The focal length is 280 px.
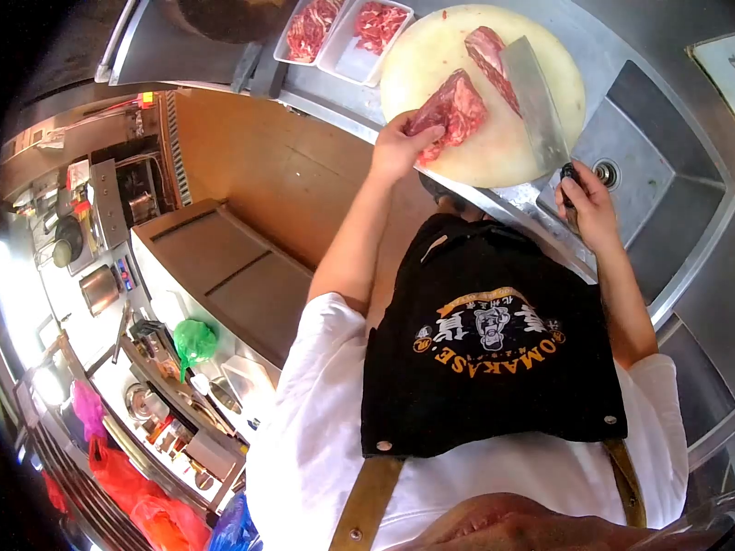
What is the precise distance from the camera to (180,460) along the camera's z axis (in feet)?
6.779

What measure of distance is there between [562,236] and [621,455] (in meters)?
0.490

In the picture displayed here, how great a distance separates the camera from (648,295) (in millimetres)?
569

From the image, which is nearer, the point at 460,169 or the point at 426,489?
the point at 426,489

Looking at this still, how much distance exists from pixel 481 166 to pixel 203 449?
50.49 inches

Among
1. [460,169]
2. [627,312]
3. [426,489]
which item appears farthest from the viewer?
[460,169]

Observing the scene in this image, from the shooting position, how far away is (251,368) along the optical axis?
1.127 m

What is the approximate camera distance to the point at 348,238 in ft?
1.324

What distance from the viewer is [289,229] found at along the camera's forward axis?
5.905 ft

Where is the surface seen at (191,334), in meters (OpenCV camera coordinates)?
(-0.788, 0.248, 1.051)

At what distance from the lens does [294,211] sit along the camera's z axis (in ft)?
5.777

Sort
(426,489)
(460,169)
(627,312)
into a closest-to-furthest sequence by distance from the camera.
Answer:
(426,489), (627,312), (460,169)

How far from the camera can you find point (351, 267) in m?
0.401

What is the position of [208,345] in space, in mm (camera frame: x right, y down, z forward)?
(-720, 301, 1080)

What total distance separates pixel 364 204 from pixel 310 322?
0.181 meters

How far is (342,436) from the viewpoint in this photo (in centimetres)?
20.1

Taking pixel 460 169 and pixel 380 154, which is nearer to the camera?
pixel 380 154

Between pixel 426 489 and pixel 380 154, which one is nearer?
pixel 426 489

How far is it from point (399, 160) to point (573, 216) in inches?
10.48

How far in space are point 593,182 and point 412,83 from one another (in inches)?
14.46

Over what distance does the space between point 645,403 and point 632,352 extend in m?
0.152

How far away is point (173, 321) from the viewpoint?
1.198m

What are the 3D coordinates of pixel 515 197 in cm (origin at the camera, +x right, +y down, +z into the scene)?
(29.5, -16.2, 49.8)
